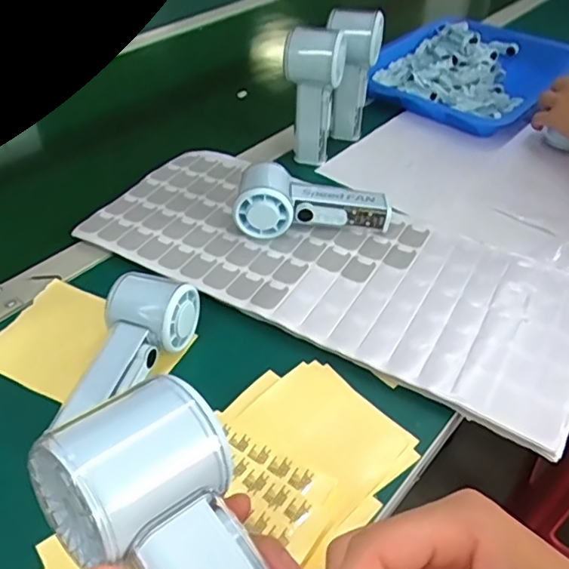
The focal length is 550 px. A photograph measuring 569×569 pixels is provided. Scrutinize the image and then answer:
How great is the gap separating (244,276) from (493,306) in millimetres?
225

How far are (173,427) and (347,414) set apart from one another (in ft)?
0.761

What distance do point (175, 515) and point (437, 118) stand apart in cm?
69.6

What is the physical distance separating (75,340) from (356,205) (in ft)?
0.944

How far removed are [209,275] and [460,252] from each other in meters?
0.247

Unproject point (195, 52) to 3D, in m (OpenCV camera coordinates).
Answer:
(-0.174, -0.451, 1.072)

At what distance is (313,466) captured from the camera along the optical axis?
1.229ft

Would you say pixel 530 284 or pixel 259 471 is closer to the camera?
pixel 259 471

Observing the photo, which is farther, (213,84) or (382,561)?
(213,84)

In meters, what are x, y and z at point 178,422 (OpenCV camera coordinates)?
(-0.040, 0.052, 0.210)

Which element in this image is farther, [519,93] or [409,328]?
[519,93]

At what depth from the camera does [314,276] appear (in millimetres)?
511

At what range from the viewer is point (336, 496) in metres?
0.364

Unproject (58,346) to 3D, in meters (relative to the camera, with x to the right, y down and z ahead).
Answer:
(-0.191, 0.053, 0.467)

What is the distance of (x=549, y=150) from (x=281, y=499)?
60.0cm

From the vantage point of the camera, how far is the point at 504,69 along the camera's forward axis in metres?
0.895

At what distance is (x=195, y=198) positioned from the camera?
61.0 centimetres

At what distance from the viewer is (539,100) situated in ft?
2.417

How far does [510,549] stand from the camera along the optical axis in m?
0.195

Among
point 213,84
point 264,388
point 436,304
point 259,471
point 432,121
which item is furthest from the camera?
point 213,84

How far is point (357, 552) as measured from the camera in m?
0.194

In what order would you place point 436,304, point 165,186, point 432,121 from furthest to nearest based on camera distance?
point 432,121
point 165,186
point 436,304

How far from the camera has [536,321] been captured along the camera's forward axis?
469 millimetres
